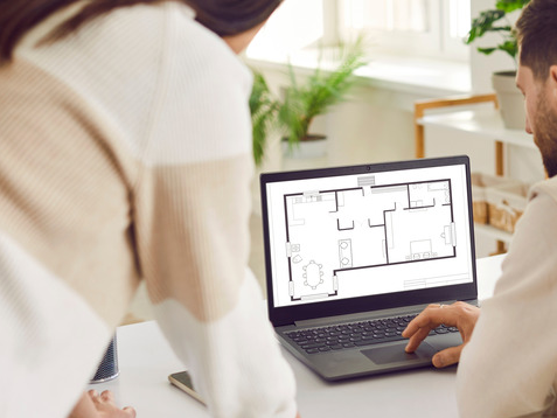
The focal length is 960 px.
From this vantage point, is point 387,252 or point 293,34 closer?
point 387,252

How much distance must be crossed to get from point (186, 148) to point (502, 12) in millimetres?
2700

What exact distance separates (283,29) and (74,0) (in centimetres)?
530

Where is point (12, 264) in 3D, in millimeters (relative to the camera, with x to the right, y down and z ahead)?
(-202, 42, 741)

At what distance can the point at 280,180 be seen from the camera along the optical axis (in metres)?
1.65

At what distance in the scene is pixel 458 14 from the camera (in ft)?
15.9

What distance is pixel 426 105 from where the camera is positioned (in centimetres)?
371

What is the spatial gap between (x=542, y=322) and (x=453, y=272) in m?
0.63

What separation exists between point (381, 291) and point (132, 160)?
3.23 ft

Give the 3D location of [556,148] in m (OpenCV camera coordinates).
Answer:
(0.38, -0.08, 1.31)

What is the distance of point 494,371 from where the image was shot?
116 cm

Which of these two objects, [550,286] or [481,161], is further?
[481,161]

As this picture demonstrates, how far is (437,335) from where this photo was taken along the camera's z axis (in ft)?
5.22

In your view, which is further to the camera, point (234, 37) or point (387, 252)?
point (387, 252)

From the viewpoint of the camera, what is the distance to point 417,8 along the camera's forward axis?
16.9 feet

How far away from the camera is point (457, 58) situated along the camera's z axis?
16.3ft

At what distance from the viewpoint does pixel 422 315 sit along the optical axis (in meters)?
1.50

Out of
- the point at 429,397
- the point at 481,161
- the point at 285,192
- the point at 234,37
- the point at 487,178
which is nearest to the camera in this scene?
the point at 234,37

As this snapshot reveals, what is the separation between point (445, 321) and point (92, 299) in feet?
2.69

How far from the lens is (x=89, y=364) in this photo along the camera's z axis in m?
0.82

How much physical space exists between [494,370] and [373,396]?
0.27 m

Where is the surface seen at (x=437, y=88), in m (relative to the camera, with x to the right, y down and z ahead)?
(0.70, -0.53, 4.21)

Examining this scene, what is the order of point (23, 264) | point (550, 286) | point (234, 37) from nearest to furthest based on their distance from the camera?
point (23, 264) < point (234, 37) < point (550, 286)
